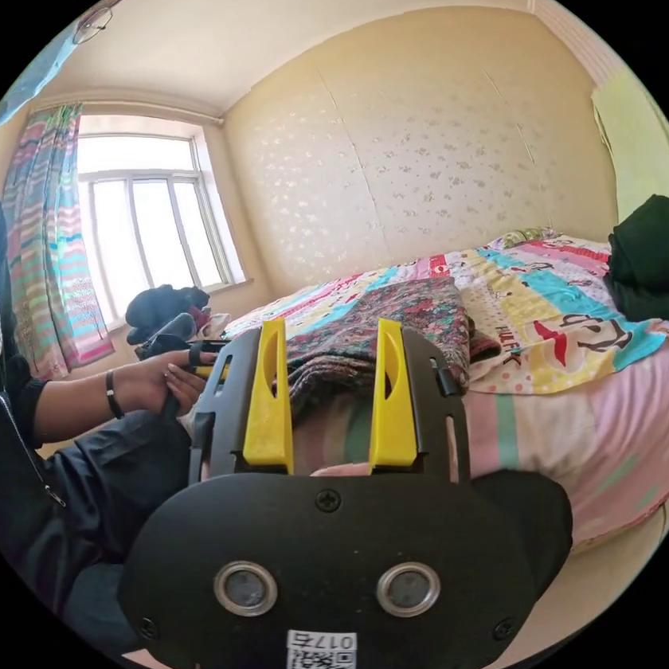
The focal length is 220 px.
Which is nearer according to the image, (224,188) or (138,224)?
(138,224)

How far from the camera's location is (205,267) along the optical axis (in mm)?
2100

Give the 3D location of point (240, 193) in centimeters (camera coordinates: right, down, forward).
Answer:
(-110.9, -166.9, 217.7)

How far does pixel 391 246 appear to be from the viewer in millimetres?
1778

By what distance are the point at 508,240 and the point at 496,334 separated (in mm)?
1356

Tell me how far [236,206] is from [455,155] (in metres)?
2.26

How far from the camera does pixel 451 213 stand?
145.7 cm

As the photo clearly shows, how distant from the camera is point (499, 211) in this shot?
4.189ft

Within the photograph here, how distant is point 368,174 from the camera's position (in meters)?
1.60

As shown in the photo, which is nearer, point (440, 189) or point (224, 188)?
point (440, 189)

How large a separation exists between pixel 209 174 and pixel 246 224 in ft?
2.51

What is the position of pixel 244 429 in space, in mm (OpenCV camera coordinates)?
(-29, 31, 65)

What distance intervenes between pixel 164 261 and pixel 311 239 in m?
1.45

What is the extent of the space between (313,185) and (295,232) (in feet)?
1.69

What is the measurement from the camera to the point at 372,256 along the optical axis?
188.3 centimetres

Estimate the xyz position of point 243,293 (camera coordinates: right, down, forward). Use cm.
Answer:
(-95.2, -42.6, 218.6)

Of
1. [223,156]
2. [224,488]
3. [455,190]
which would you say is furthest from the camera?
[223,156]

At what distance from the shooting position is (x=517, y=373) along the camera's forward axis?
199 millimetres

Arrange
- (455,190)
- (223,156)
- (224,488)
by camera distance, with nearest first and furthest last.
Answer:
(224,488), (455,190), (223,156)

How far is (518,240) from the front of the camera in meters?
1.08

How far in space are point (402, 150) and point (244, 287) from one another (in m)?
1.99

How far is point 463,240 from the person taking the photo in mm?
1502

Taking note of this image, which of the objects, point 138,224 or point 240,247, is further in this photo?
point 240,247
